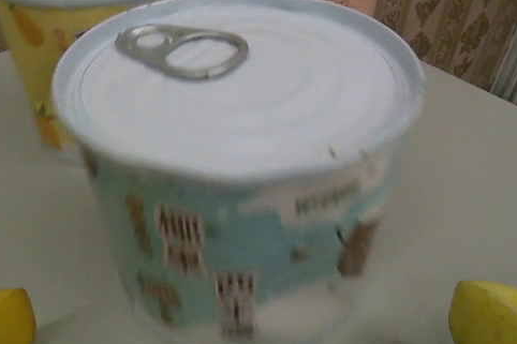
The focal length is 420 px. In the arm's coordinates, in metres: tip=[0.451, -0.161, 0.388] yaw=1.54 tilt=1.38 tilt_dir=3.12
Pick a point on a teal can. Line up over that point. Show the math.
Teal can: pixel (240, 185)
Going straight down, the gripper lands at: (241, 305)
Offset right in the image ≈ 0.000 m
Offset up in the image ≈ -0.007 m, after correcting for the viewing angle (in raw pixels, the point is above the landing spot)
Image right, in the arm's axes = (cos(yaw), sin(yaw)) = (cos(1.54), sin(1.54)) = (0.031, 1.000)
Image up, in the arm's axes = (-sin(yaw), cos(yaw)) = (-1.000, 0.031)
Move = offset right × image right + offset up × image up = 0.000 × (0.031, 1.000) + (-0.007) × (-1.000, 0.031) = (0.007, 0.000) m
New position = tip + move = (0.451, -0.161) + (0.007, 0.000) = (0.458, -0.161) m
Length of the move = √(0.007² + 0.000²) = 0.007 m
Lined up already (within 0.02 m)? 0.007 < 0.02, so yes
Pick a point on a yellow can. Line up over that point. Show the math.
Yellow can: pixel (91, 2)
Going straight down, the gripper lands at: (241, 305)
Offset right in the image ≈ -0.040 m
Offset up in the image ≈ 0.062 m
Image right, in the arm's axes = (cos(yaw), sin(yaw)) = (cos(1.54), sin(1.54)) = (0.031, 1.000)
Image up, in the arm's axes = (-sin(yaw), cos(yaw)) = (-1.000, 0.031)
Move = offset right × image right + offset up × image up = -0.040 × (0.031, 1.000) + 0.062 × (-1.000, 0.031) = (-0.063, -0.038) m
New position = tip + move = (0.451, -0.161) + (-0.063, -0.038) = (0.388, -0.199) m
Length of the move = √((-0.063)² + (-0.038)²) = 0.074 m
Lined up already (within 0.02 m)? 0.074 ≥ 0.02, so no
